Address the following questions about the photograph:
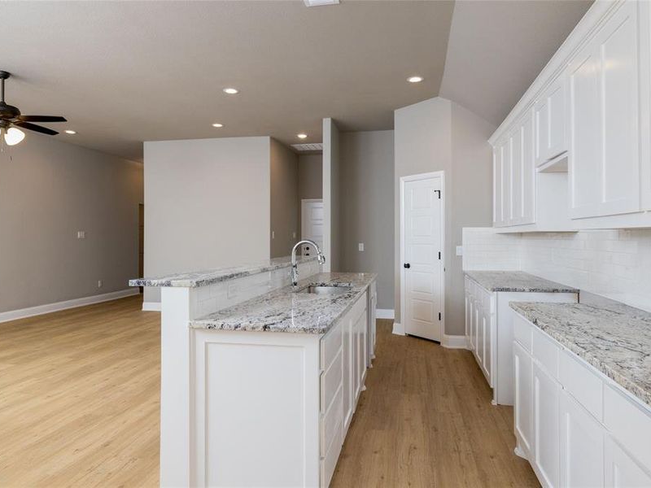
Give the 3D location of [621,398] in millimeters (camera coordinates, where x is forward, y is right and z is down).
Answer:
(1170, 880, 459)

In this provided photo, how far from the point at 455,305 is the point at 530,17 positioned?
10.1 feet

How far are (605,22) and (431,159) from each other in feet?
10.2

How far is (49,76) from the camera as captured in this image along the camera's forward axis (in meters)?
4.20

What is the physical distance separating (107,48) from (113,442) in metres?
3.26

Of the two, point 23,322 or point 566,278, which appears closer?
point 566,278

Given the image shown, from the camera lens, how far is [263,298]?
255 centimetres

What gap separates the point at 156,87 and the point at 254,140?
2283mm

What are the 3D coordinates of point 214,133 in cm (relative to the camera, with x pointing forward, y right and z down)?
(653, -183, -181)

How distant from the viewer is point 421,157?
500 centimetres

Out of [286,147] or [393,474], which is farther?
[286,147]

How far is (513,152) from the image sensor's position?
141 inches

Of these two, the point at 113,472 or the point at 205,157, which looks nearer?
the point at 113,472

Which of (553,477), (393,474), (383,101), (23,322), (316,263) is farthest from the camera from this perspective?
(23,322)

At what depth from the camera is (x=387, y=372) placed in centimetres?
384

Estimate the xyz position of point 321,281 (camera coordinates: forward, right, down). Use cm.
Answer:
(357, -4, 33)

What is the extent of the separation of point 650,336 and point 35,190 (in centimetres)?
795

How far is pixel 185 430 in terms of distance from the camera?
1855mm

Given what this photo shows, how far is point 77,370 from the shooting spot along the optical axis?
389 cm

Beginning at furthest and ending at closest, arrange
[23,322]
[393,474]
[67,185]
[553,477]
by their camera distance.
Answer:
[67,185] > [23,322] > [393,474] > [553,477]

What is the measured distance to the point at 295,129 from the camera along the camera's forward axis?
20.4 ft

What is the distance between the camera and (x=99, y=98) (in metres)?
4.89

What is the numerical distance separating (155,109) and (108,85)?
2.67ft
